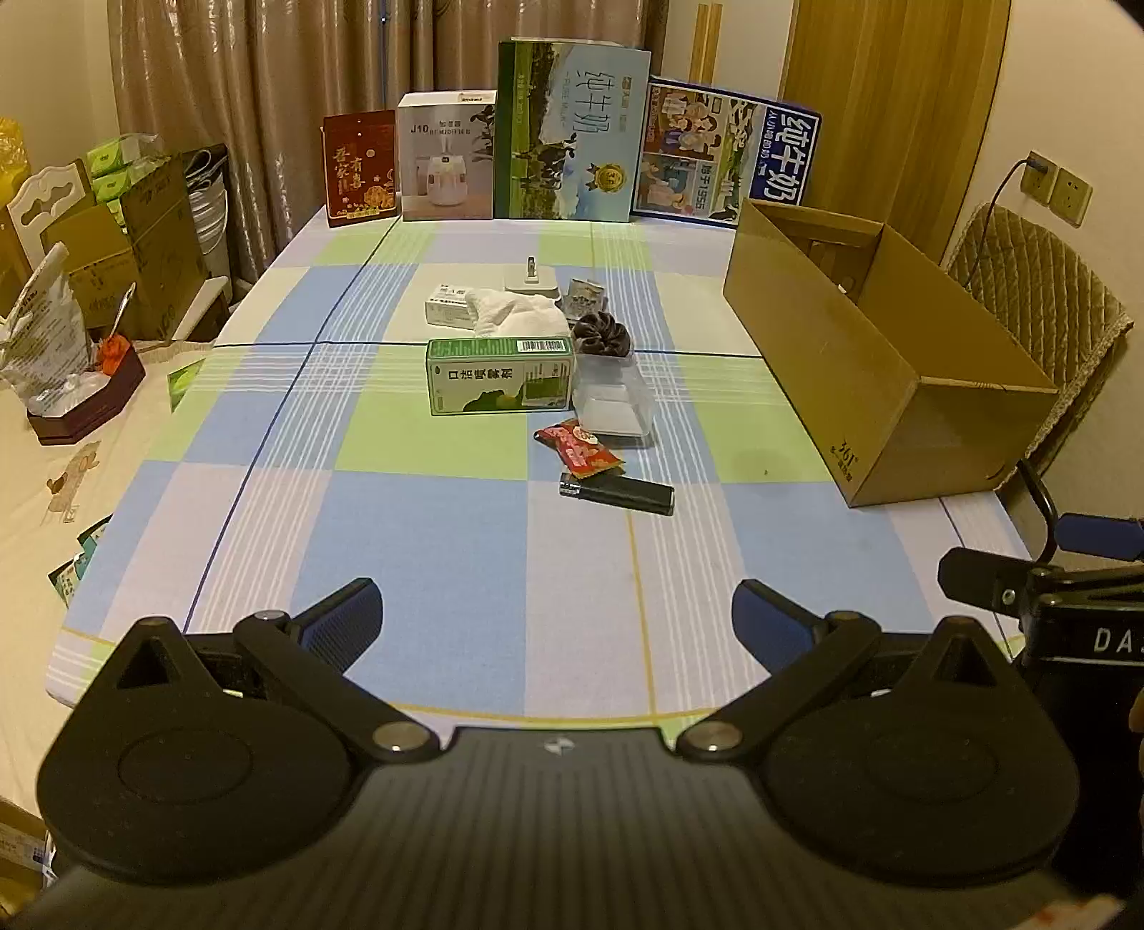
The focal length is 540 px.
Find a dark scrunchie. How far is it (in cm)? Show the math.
Position in the image: (601, 333)
Opposite edges: (571, 330), (630, 336)
Apparent size = √((630 − 571)² + (336 − 330)²) = 59 px
True size ≈ 5.5 cm
Distance = focal length × true size / apparent size = 540 × 5.5 / 59 = 50.3 cm
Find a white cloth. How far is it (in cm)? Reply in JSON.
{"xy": [515, 313], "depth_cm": 45.3}
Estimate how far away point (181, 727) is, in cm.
5.1
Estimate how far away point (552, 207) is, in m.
0.715
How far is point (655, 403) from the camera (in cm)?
45.8
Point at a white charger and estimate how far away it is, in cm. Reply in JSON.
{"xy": [530, 277], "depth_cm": 54.1}
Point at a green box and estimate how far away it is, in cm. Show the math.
Position in the image: (501, 376)
Opposite edges: (426, 378), (576, 370)
Apparent size = √((576 − 426)² + (378 − 370)²) = 150 px
True size ≈ 11.7 cm
Distance = focal length × true size / apparent size = 540 × 11.7 / 150 = 42.1 cm
